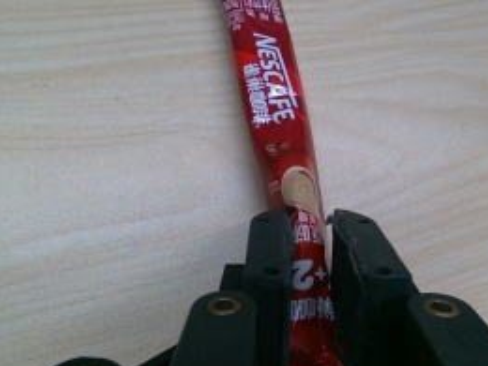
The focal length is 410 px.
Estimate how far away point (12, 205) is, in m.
0.12
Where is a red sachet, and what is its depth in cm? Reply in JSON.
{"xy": [271, 89], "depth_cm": 11.6}
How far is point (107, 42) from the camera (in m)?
0.14
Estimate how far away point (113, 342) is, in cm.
10.5
